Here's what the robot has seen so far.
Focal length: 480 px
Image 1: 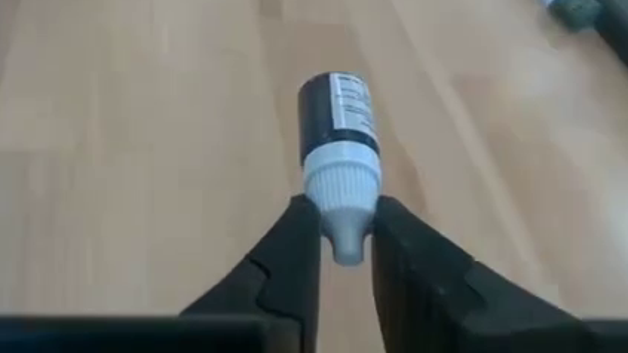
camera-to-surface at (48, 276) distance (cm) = 12.3
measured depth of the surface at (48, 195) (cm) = 13.5
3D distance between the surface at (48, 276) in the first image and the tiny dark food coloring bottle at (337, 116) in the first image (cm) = 8.5
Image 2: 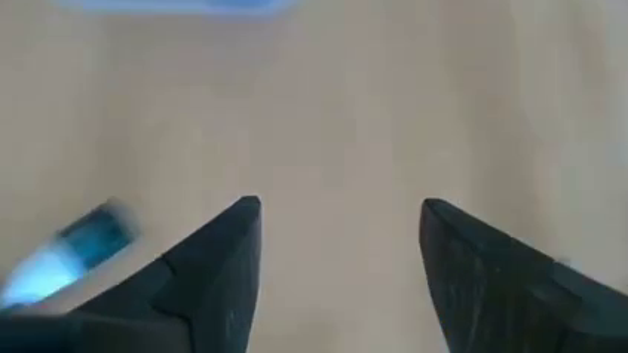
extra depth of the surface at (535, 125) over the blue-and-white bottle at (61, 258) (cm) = 12.4
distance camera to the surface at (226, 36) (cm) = 23.4
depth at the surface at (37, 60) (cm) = 19.9
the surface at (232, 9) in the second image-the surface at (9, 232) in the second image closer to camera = surface at (9, 232) in the second image
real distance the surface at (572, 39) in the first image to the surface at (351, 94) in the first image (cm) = 25.5
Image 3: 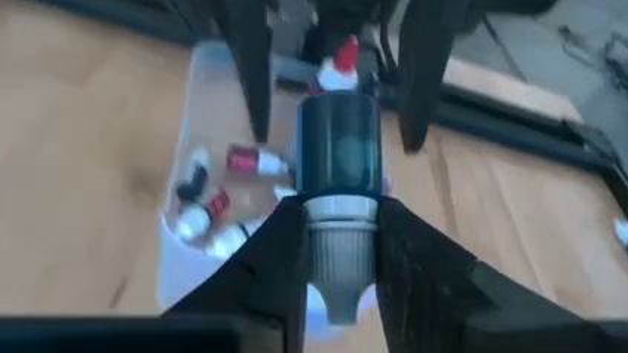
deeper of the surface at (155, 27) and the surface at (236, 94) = surface at (155, 27)
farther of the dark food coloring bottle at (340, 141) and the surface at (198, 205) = surface at (198, 205)
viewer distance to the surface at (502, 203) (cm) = 48.1
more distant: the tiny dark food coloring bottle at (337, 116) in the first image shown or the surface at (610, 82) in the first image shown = surface at (610, 82) in the first image shown
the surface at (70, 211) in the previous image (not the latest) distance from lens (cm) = 18.7
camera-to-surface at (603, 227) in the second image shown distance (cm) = 28.7
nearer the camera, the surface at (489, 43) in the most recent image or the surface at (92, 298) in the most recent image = surface at (92, 298) in the most recent image
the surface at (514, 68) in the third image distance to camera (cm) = 317.9
